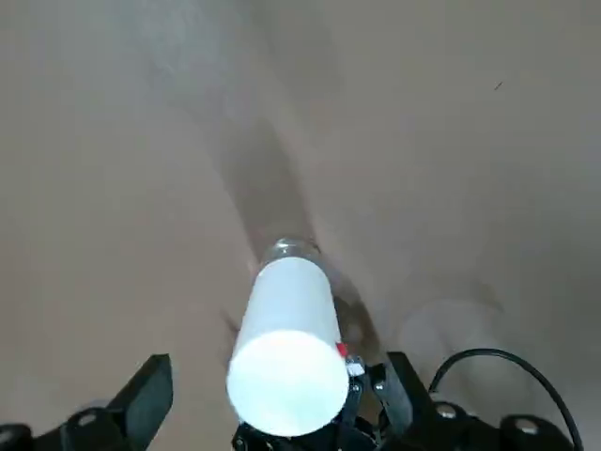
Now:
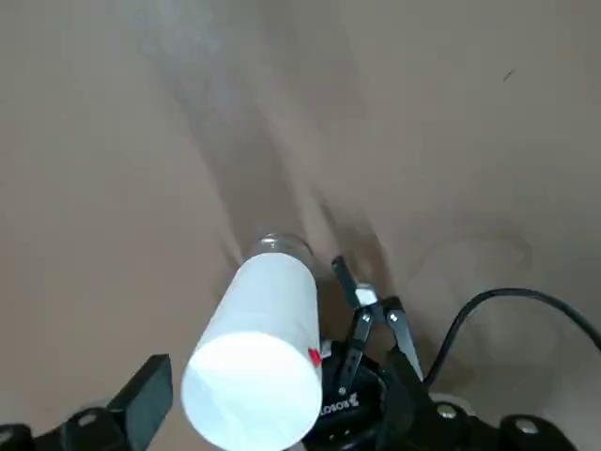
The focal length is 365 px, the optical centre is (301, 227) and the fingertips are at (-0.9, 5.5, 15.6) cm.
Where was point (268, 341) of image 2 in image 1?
[303, 338]
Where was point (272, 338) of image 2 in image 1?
[306, 335]
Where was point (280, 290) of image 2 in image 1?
[303, 291]
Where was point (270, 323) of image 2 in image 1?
[302, 322]
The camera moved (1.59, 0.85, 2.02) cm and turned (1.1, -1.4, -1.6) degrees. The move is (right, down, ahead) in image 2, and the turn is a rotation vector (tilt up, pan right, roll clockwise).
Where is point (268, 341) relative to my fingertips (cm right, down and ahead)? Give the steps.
In image 1: (303, 338)
Lens distortion: small
Corrected for the turn = (303, 338) rotated by (-1.1, 1.4, 1.6) degrees = (309, 346)
Parallax in x = 309 - 268 = 41 px
Pixels from centre = 309 - 301 = 8 px
Depth = (focal length × move right - pixels from centre × move ahead) / parallax = (365 × 1.59 - 8 × 2.02) / 41 = (580.35 - 16.16) / 41 = 564.19 / 41 = 13.8 cm
Right of the camera = (x - centre x) × depth / focal length = (268 - 301) × 13.8 / 365 = -1.2 cm
Down from the camera = (y - centre y) × depth / focal length = (341 - 227) × 13.8 / 365 = 4.3 cm
Offset = (right, down, depth) - fingertips = (-1.2, 4.3, 13.8) - (-0.9, 5.5, 15.6) = (-0.3, -1.2, -1.8) cm
Would the fingertips close on that exact spot? maybe
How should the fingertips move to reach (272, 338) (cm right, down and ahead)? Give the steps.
In image 1: (306, 335)
Lens distortion: small
Corrected for the turn = (306, 335) rotated by (-1.1, 1.4, 1.6) degrees = (312, 343)
Parallax in x = 312 - 272 = 40 px
Pixels from centre = 312 - 301 = 11 px
Depth = (focal length × move right - pixels from centre × move ahead) / parallax = (365 × 1.59 - 11 × 2.02) / 40 = (580.35 - 22.22) / 40 = 558.13 / 40 = 14.0 cm
Right of the camera = (x - centre x) × depth / focal length = (272 - 301) × 14.0 / 365 = -1.1 cm
Down from the camera = (y - centre y) × depth / focal length = (338 - 227) × 14.0 / 365 = 4.3 cm
Offset = (right, down, depth) - fingertips = (-1.1, 4.3, 14.0) - (-0.9, 5.5, 15.6) = (-0.2, -1.2, -1.6) cm
Would the fingertips close on that exact spot? maybe
